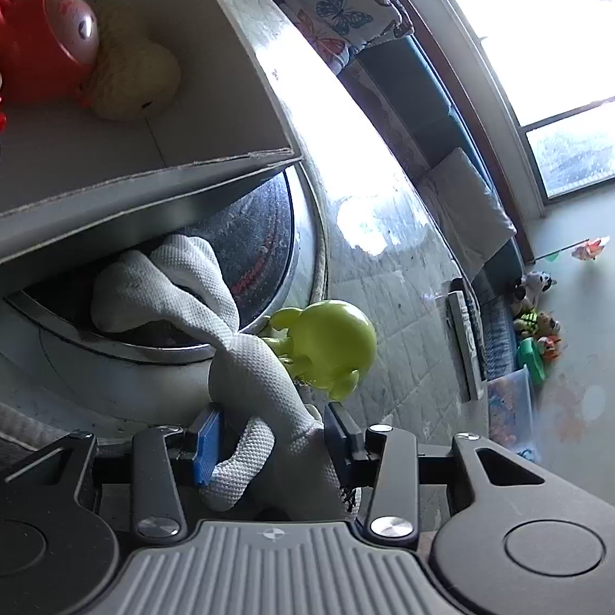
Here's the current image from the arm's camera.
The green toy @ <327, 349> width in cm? 5.9
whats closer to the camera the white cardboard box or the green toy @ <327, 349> white cardboard box
